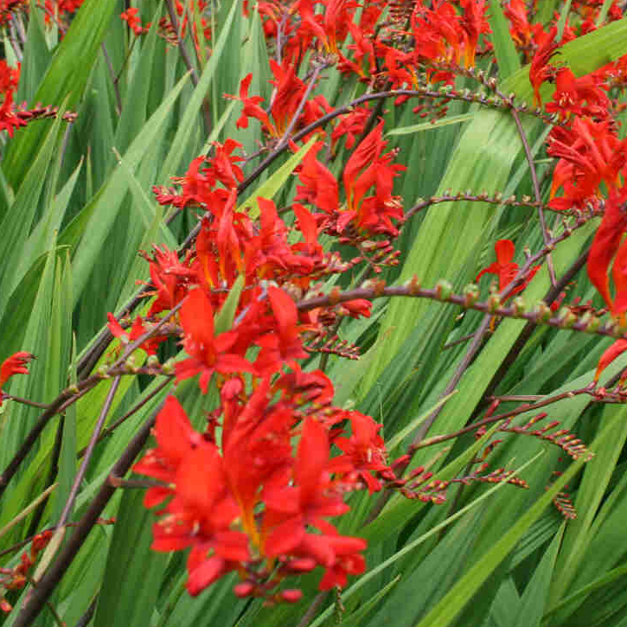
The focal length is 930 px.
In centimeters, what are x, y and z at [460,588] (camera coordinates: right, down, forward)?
(10, 18, 62)

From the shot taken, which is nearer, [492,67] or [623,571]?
[623,571]

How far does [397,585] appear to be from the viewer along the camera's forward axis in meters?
0.85

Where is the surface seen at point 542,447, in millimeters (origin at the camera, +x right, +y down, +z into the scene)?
(246, 144, 999)

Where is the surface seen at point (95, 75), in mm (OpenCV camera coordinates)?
(-417, -455, 1776)

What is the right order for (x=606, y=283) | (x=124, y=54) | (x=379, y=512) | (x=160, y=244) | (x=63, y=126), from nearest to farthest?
(x=606, y=283) → (x=379, y=512) → (x=160, y=244) → (x=63, y=126) → (x=124, y=54)

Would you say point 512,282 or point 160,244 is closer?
point 512,282

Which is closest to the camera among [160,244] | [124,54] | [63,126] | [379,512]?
[379,512]

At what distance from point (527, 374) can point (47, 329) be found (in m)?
0.59

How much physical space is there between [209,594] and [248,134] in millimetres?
1103

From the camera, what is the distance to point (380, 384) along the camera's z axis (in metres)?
1.09

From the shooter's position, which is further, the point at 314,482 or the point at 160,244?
the point at 160,244

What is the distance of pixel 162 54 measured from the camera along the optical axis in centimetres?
197

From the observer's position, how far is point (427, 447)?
0.98 metres

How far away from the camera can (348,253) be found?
1586 mm

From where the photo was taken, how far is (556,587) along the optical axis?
1001mm

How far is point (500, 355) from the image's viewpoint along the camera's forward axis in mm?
999

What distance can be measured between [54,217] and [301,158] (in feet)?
1.21

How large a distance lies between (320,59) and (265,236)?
31.1 inches

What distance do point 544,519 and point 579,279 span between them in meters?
0.46

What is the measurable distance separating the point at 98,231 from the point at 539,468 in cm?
66

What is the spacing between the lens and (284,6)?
239 centimetres

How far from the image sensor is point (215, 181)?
1.00 m
